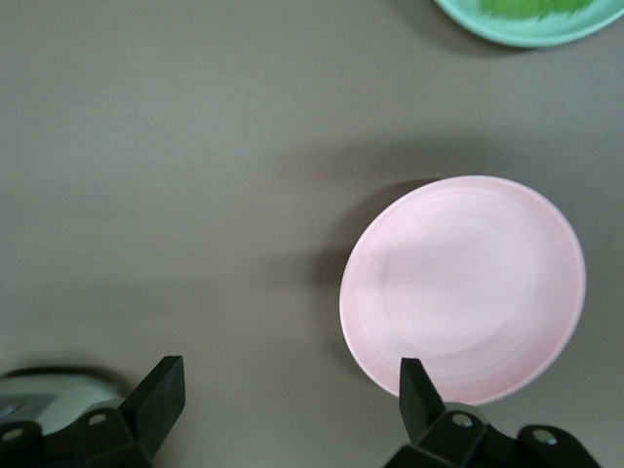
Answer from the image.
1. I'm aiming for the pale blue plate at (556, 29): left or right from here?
right
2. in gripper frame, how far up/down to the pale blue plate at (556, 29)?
20.3 cm up
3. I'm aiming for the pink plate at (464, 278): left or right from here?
right
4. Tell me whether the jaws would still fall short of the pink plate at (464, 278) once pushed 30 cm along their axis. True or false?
false
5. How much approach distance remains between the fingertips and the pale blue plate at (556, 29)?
approximately 12.7 cm
